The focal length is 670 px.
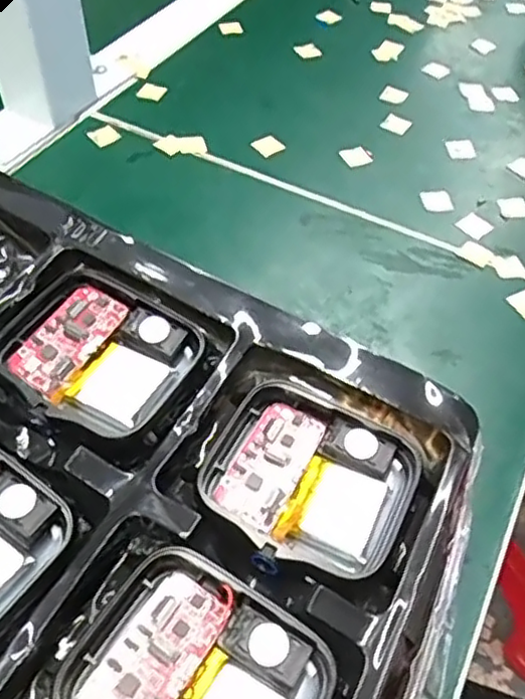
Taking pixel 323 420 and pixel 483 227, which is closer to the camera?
pixel 323 420

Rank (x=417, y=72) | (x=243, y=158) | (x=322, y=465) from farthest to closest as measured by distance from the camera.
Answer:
(x=417, y=72)
(x=243, y=158)
(x=322, y=465)

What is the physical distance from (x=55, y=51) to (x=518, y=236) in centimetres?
27.3

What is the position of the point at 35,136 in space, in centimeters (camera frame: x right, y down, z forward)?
(-13.0, -12.2, 38.2)

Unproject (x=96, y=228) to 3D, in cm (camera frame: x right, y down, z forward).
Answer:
(-4.4, -3.2, 17.7)

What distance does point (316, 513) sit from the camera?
0.468 ft

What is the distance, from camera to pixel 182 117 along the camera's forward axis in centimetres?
40.5

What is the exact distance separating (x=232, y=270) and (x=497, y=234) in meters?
0.142

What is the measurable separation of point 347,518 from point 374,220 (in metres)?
0.237

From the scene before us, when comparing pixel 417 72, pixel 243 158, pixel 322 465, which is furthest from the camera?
pixel 417 72

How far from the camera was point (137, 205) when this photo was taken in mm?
356

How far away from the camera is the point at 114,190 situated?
1.183 ft

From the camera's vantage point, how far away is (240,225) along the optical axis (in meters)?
0.347

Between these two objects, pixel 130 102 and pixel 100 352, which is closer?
pixel 100 352

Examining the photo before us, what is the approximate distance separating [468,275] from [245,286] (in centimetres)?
11.0

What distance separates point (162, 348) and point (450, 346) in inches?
7.04

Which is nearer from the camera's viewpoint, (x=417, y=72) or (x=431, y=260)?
(x=431, y=260)

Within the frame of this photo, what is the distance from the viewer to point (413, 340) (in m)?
0.301

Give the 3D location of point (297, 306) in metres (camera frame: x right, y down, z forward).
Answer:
(0.016, -0.020, 0.313)

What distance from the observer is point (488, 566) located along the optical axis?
0.785 ft

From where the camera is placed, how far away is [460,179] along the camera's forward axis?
376mm

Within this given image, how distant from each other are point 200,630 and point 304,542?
2.7cm

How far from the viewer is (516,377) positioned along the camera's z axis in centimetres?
29.3
